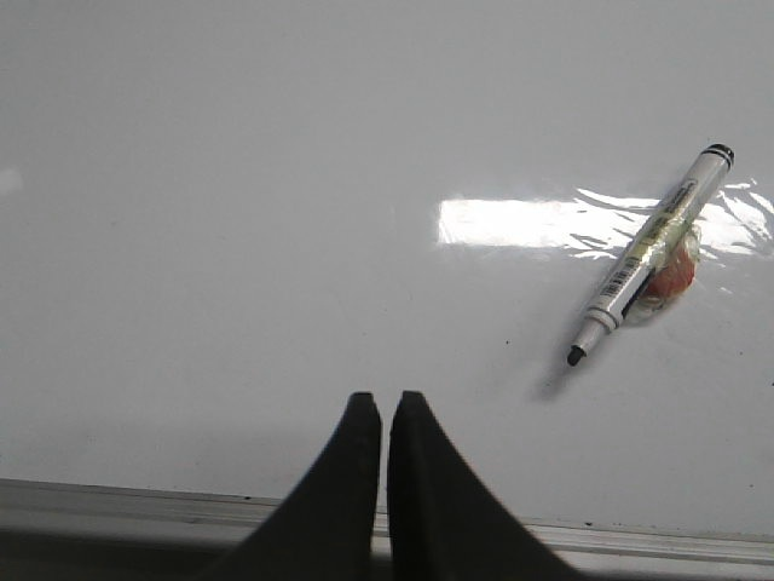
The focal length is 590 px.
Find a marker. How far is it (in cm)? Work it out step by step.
Pixel: (648, 253)
Edges: (631, 243), (663, 266)
Apparent size = √((663 - 631)² + (266 - 243)²) = 39 px
True size ≈ 1.7 cm
Depth = focal length · true size / apparent size = 590 · 1.7 / 39 = 25.7 cm
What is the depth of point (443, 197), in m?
0.302
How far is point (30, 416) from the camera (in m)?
0.254
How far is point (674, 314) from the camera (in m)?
0.279
